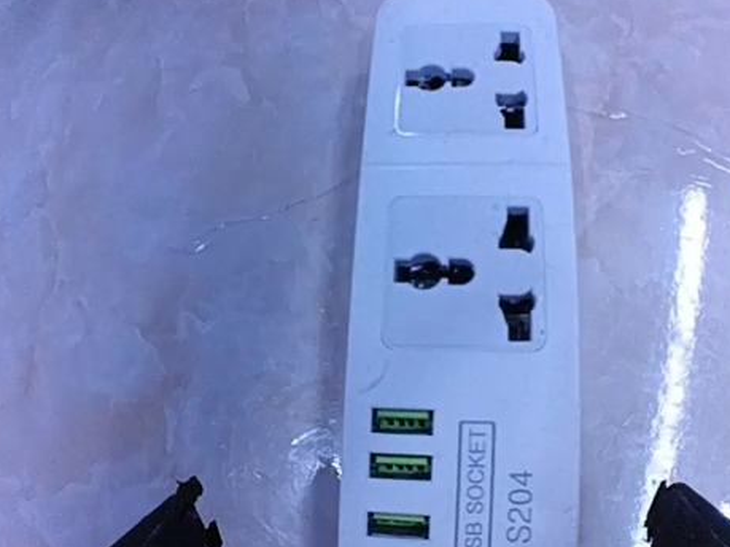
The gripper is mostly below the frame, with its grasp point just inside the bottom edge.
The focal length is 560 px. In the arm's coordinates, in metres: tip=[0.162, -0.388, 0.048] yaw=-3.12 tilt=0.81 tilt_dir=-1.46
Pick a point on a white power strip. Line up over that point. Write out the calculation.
White power strip: at (462, 393)
Where the gripper would land: (431, 519)
Offset right in the image ~ 0.008 m
Offset up in the image ~ 0.026 m
Image right, in the arm's axes = (cos(yaw), sin(yaw)) = (cos(-3.12), sin(-3.12)) = (-1.000, -0.022)
Image up, in the arm's axes = (-sin(yaw), cos(yaw)) = (0.022, -1.000)
Move = offset right * image right + offset up * image up = 0.008 * (-1.000, -0.022) + 0.026 * (0.022, -1.000) = (-0.007, -0.026) m
Target = tip + move = (0.162, -0.388) + (-0.007, -0.026) = (0.155, -0.414) m
Length of the move = sqrt((-0.007)**2 + (-0.026)**2) = 0.027 m
Already lined up (within 0.02 m)? 0.027 >= 0.02, so no
